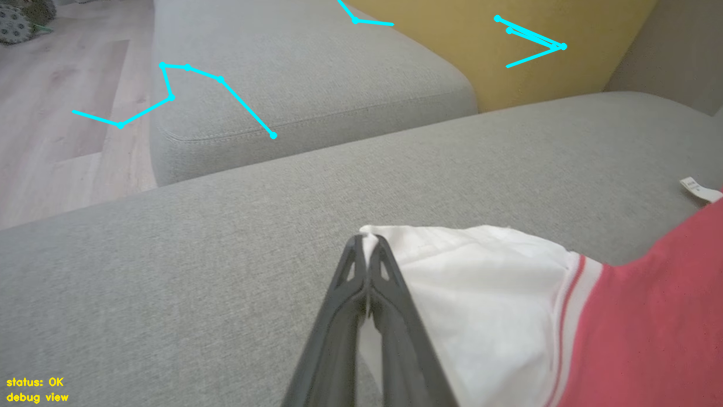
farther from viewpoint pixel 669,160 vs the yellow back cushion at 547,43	the yellow back cushion at 547,43
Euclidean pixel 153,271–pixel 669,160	50 cm
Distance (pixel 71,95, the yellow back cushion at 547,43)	164 cm
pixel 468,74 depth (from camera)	62 cm
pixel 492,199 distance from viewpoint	24 cm
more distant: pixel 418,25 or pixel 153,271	pixel 418,25
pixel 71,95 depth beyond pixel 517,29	64 cm
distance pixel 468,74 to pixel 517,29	13 cm
